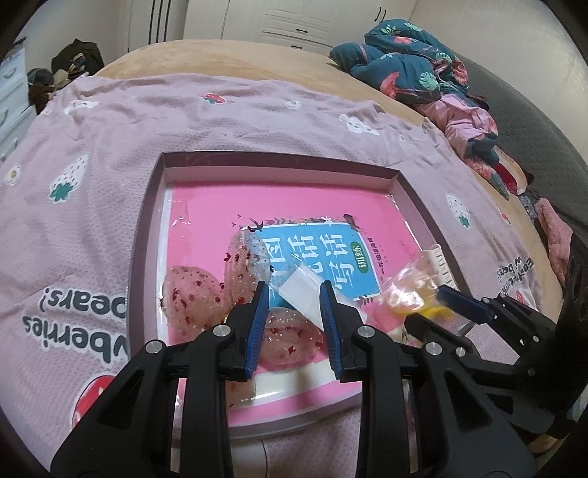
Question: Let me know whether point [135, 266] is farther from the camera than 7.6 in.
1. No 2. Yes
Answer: 1. No

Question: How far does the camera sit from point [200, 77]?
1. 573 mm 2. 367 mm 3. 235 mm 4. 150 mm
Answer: 2. 367 mm

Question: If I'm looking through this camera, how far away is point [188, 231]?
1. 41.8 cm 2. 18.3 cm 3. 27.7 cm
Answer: 2. 18.3 cm

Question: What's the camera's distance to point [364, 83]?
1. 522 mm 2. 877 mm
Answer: 2. 877 mm

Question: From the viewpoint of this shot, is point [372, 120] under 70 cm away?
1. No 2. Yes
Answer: 2. Yes

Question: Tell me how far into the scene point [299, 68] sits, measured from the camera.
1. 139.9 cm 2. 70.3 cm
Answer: 2. 70.3 cm

